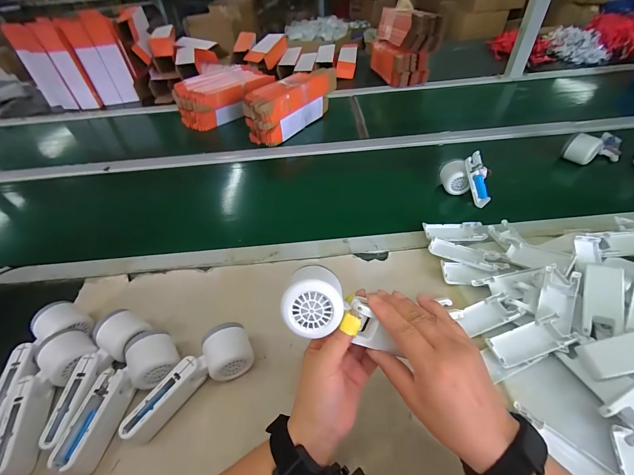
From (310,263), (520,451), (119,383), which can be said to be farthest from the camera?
(310,263)

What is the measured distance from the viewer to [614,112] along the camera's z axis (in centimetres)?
96.0

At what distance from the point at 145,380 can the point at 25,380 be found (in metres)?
0.143

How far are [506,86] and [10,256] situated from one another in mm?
2218

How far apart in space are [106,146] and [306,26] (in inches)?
68.56

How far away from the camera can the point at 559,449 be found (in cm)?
32.9

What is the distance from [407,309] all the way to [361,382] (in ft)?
0.307

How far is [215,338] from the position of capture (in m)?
0.402

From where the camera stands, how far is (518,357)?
38.9 cm

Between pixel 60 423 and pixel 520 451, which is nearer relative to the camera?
pixel 520 451

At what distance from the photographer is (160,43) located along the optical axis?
0.938m

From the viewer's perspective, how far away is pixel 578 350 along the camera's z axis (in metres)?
0.377

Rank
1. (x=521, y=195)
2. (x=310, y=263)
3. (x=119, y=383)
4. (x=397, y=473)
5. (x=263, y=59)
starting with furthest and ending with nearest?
(x=263, y=59)
(x=521, y=195)
(x=310, y=263)
(x=119, y=383)
(x=397, y=473)

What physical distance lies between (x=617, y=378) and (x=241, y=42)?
121.5 centimetres

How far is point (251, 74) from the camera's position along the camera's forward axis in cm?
84.0

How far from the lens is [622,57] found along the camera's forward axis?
0.955 metres

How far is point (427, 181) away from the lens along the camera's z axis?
65.2cm

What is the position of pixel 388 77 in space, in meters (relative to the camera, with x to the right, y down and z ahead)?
(0.227, -0.511, 0.973)

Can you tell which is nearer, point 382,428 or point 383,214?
point 382,428

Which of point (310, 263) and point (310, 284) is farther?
point (310, 263)

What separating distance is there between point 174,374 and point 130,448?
8.9 centimetres

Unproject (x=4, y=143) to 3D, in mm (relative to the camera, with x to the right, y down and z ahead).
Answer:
(-1248, -377, 1221)

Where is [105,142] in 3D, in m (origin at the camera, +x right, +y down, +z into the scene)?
(-0.771, -0.345, 1.112)
